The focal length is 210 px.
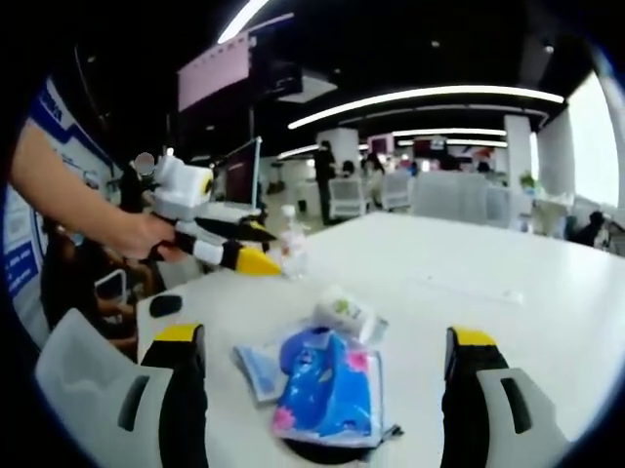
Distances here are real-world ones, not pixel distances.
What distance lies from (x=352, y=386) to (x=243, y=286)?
0.38m

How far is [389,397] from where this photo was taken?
182 mm

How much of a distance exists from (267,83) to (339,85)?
3.15m

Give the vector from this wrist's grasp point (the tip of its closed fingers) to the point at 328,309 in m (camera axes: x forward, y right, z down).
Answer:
(0.152, -0.002, 0.046)

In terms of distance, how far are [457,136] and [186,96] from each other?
599.9 centimetres

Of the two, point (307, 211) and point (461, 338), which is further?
point (307, 211)

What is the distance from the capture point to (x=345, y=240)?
738 millimetres

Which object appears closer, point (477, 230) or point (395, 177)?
point (477, 230)

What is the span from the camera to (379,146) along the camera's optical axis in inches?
124.38

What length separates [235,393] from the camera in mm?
197

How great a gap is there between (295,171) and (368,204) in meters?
2.77

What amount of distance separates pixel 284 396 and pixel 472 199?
4.052 feet

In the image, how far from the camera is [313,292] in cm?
43.4

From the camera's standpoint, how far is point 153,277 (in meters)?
1.24

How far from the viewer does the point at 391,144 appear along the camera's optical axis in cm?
296.7

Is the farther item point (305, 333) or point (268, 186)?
point (268, 186)

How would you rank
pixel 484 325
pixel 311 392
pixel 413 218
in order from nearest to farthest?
pixel 311 392 < pixel 484 325 < pixel 413 218

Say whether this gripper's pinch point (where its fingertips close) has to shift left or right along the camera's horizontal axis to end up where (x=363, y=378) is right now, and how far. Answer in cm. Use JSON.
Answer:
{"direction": "right", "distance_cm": 3.6}

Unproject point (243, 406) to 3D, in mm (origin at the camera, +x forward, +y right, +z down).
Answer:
(179, -97, 210)

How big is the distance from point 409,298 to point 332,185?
2420 millimetres

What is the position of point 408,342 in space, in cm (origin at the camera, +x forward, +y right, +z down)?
(26.4, 13.1, 15.9)

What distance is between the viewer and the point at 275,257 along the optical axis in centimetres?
64.5

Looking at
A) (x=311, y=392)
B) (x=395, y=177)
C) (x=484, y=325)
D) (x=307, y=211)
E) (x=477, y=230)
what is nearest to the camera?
(x=311, y=392)

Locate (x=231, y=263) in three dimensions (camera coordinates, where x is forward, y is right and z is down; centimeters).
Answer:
(20.9, -9.8, 2.9)

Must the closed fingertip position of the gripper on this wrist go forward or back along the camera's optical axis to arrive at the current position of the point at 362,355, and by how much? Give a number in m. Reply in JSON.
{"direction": "forward", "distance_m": 0.095}

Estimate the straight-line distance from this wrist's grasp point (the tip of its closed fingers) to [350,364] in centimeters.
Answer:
12.8

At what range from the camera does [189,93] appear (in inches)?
21.98
